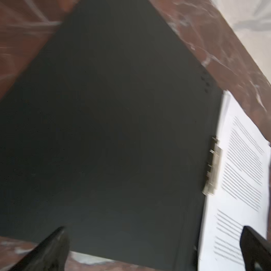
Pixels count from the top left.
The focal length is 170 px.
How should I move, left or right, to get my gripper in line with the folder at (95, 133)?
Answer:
Left.
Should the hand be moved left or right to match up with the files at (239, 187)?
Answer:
Right.
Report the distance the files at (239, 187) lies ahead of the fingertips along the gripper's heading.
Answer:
Around 20.5 cm.
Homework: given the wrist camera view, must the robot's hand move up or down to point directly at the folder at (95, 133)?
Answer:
Up.
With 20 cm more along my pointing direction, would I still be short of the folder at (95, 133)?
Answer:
No.
